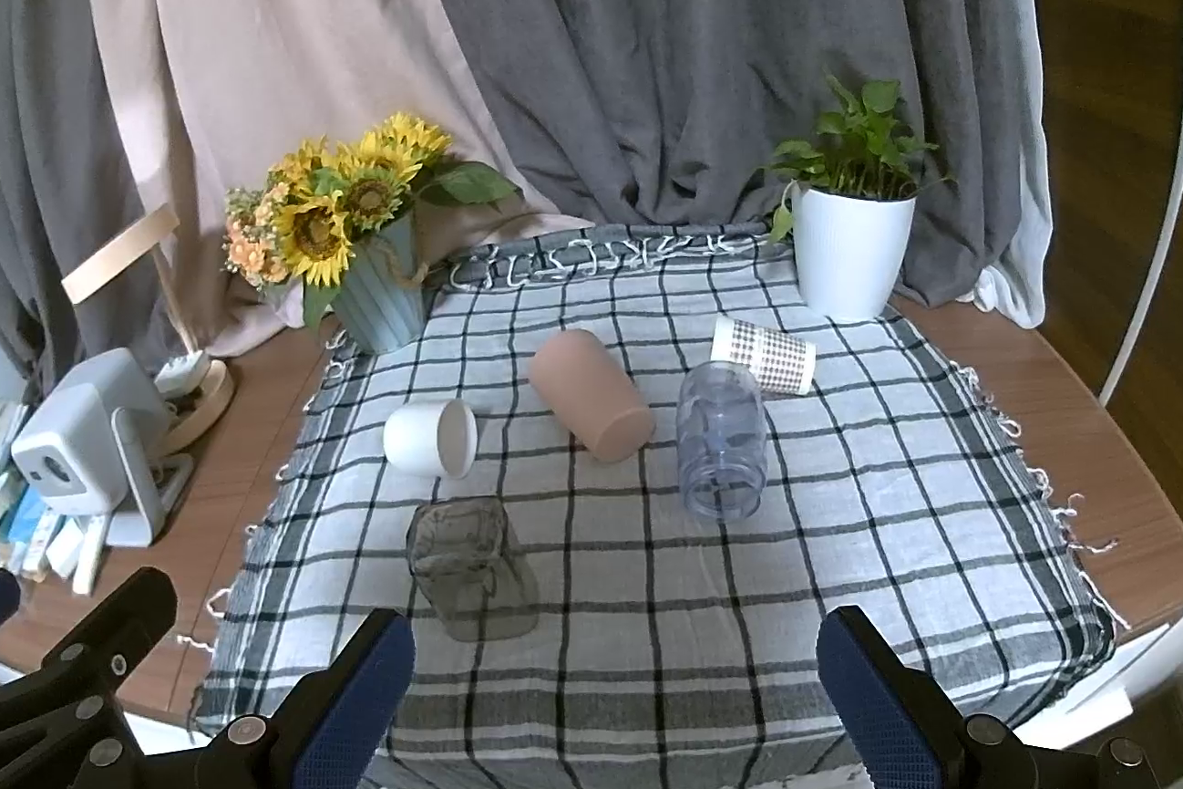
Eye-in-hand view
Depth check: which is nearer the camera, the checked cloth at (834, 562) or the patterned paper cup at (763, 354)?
The checked cloth is the nearer one.
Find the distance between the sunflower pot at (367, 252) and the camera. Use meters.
Close to 0.541 meters.
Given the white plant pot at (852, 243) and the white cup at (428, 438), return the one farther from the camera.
The white plant pot is farther.
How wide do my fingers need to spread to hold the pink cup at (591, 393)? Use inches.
Around 2.8 inches, I'd say.
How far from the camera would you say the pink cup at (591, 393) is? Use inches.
It's 18.0 inches away.
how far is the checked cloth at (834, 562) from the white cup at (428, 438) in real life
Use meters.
About 0.329 meters, straight-line.
